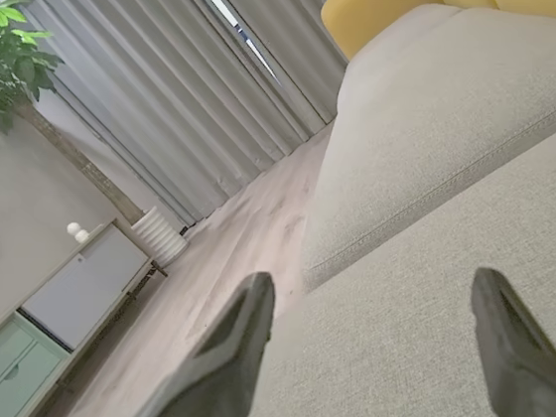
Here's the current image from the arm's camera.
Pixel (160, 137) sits 407 cm from the camera.
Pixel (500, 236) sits 32 cm from the camera.
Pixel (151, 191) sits 426 cm from the camera.
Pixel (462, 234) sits 36 cm from the camera.
